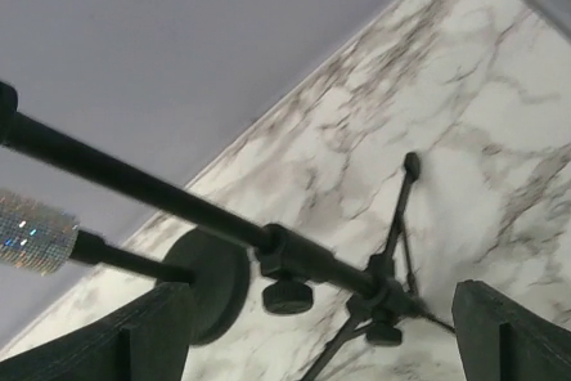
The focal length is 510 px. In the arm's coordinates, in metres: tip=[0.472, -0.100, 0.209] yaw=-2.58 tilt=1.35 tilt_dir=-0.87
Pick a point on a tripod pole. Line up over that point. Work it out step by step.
Tripod pole: at (172, 201)
Where the gripper would land: (507, 378)
Error right in the picture ≈ -0.046 m
Error up in the picture ≈ 0.035 m
Picture right, in the arm's axes = (cos(yaw), sin(yaw)) = (cos(-2.58), sin(-2.58)) = (-0.846, -0.533)
Picture up, in the arm's axes = (-sin(yaw), cos(yaw)) = (0.533, -0.846)
Move = error right × picture right + error up × picture up = -0.046 × (-0.846, -0.533) + 0.035 × (0.533, -0.846) = (0.058, -0.005) m
Target = tip + move = (0.472, -0.100) + (0.058, -0.005) = (0.530, -0.105) m
Distance to move = √(0.058² + (-0.005)²) = 0.058 m
Lined up already (within 0.02 m)? 0.058 ≥ 0.02, so no
